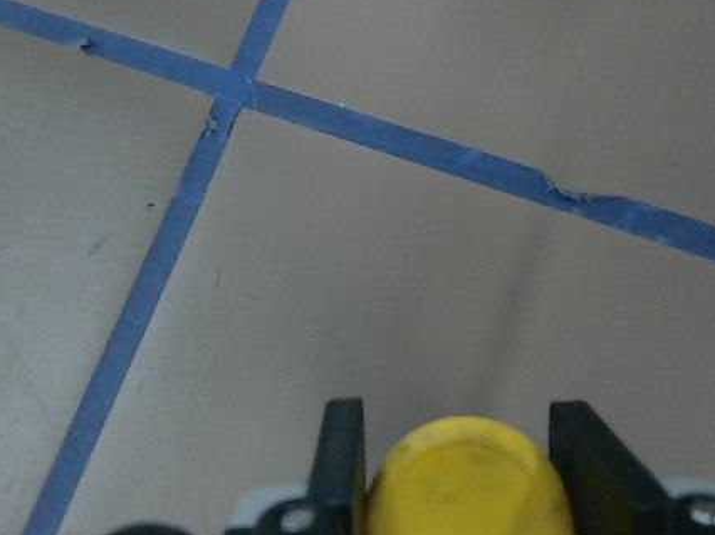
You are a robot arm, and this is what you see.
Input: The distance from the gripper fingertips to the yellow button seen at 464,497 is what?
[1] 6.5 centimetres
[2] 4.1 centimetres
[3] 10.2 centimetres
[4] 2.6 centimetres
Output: 4
